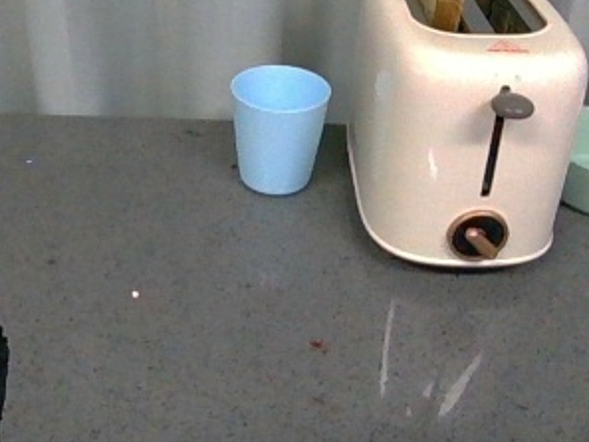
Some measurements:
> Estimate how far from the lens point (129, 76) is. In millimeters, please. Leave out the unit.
729
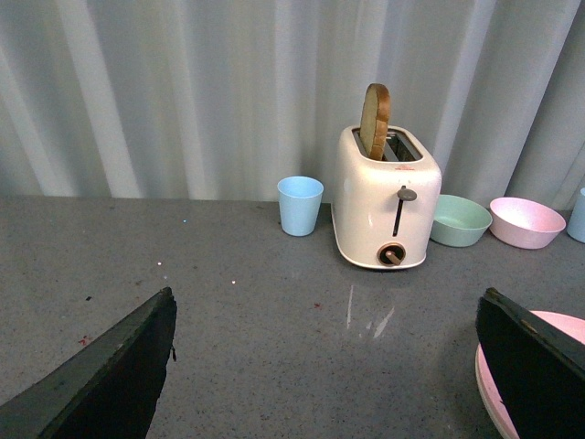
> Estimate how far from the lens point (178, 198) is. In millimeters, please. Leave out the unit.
757
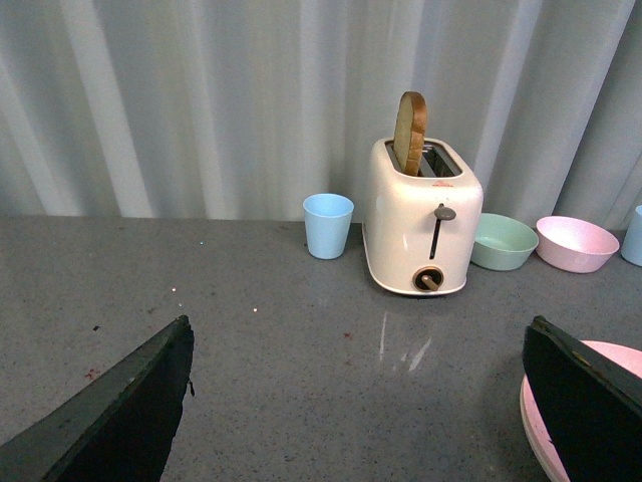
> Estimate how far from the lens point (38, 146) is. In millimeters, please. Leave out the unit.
643
